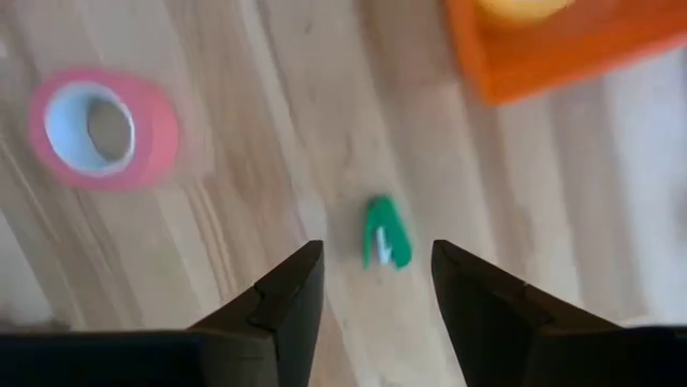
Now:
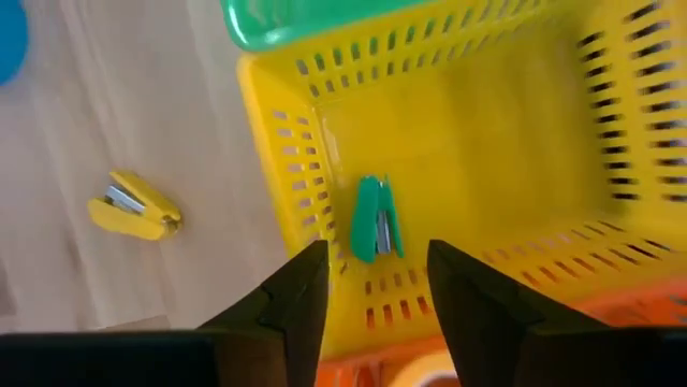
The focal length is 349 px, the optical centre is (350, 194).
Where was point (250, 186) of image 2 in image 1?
out of view
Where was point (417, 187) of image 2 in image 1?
out of view
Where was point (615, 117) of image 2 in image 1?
out of view
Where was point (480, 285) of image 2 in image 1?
on the gripper
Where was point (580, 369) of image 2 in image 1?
on the gripper
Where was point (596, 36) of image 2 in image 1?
out of view
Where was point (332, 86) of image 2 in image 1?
out of view
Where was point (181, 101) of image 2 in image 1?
out of view
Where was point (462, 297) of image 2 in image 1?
on the gripper
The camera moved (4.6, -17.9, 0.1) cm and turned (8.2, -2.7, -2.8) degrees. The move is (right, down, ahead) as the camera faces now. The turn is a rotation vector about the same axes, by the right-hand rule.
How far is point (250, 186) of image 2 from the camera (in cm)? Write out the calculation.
Match in image 1: out of view, so can't triangulate
Depth by eye ≈ 17.9 cm
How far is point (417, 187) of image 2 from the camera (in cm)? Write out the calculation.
Match in image 1: out of view, so can't triangulate
Depth by eye ≈ 17.2 cm
